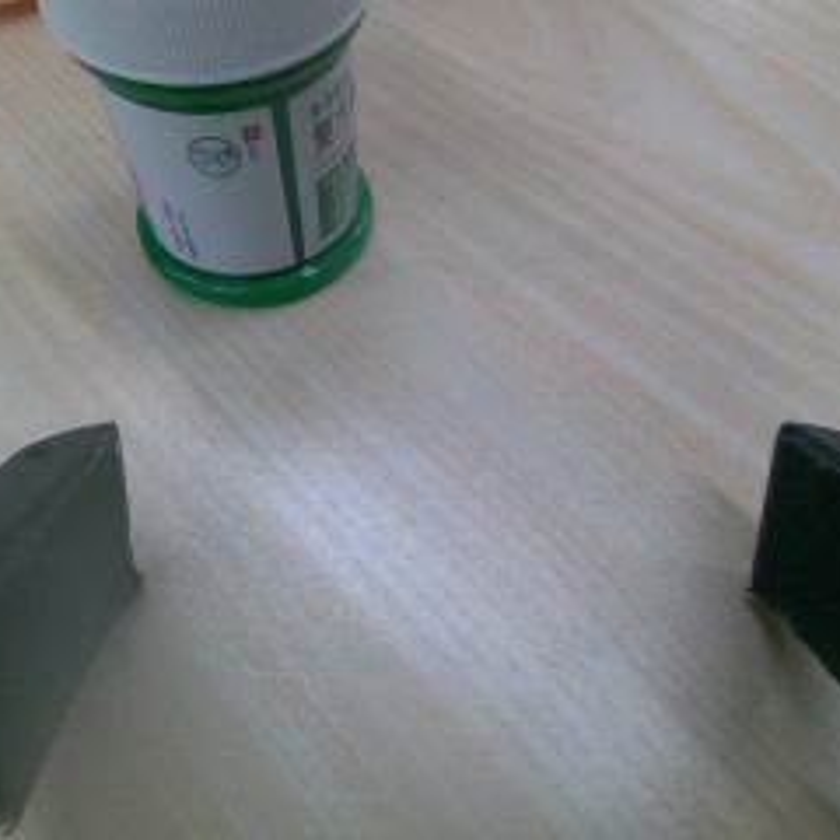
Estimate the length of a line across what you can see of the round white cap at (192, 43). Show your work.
Real span: about 3.1 cm
Edge pixels: (64, 43), (330, 43)
Span in pixels = 330 - 64 = 266 px
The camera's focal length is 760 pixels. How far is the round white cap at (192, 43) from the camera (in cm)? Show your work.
Distance from the camera = focal length * real span / span in pixels = 760 * 3.1 / 266 = 8.9 cm
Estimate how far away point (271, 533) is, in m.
0.105
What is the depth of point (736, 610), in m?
0.100
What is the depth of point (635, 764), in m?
0.092
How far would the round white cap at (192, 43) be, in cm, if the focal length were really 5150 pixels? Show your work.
Distance from the camera = focal length * real span / span in pixels = 5150 * 3.1 / 266 = 60.0 cm
